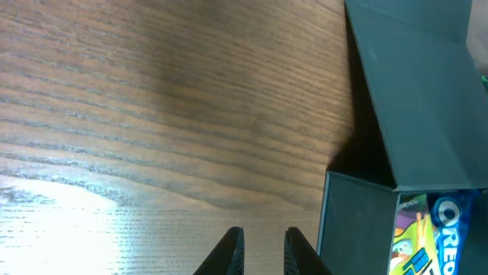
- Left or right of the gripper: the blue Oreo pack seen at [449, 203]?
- right
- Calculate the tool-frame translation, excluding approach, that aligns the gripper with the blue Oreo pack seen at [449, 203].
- 8.6 inches to the right / 4.7 inches down
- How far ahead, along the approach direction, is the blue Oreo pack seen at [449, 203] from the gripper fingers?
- 6.8 inches
